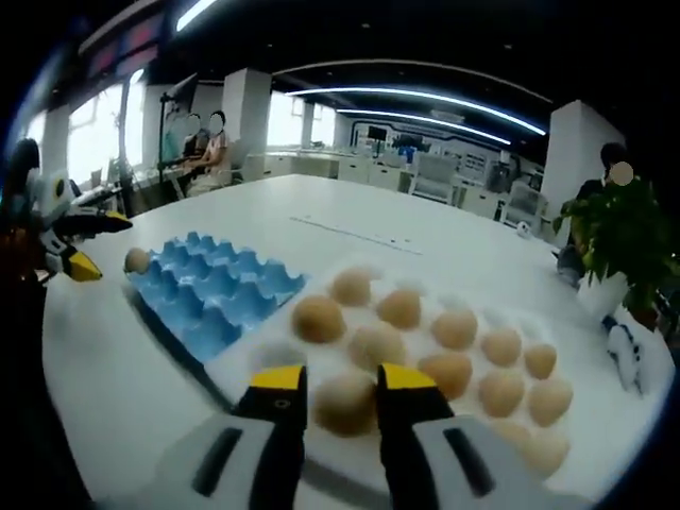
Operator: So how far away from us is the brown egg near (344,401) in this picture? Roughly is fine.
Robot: 11 cm.
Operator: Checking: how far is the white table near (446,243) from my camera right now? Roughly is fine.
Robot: 46 cm.
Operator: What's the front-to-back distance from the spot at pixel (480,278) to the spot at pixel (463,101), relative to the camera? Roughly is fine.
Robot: 296 cm.
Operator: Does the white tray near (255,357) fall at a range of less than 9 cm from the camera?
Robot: No.
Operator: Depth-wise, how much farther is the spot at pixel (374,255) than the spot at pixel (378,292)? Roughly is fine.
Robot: 15 cm.
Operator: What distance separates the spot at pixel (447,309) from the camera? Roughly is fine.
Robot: 18 cm.
